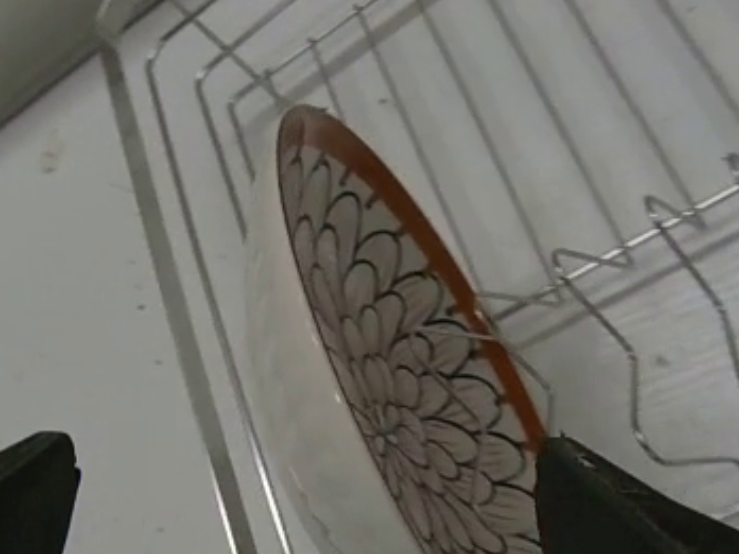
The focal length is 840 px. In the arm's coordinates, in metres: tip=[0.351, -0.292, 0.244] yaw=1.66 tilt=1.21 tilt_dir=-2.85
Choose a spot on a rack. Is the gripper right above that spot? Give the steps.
Rack: at (689, 88)
Where the gripper would land: (360, 471)
Gap right in the picture ≈ 0.061 m
Gap up in the picture ≈ 0.186 m
Picture right, in the arm's axes = (cos(yaw), sin(yaw)) = (cos(1.66), sin(1.66)) = (-0.089, 0.996)
Picture up, in the arm's axes = (-sin(yaw), cos(yaw)) = (-0.996, -0.089)
Move = gap right × picture right + gap up × picture up = 0.061 × (-0.089, 0.996) + 0.186 × (-0.996, -0.089) = (-0.191, 0.044) m
Target = tip + move = (0.351, -0.292) + (-0.191, 0.044) = (0.160, -0.248) m
Length of the move = √((-0.191)² + 0.044²) = 0.196 m
Lined up (within 0.02 m)? 0.196 ≥ 0.02, so no
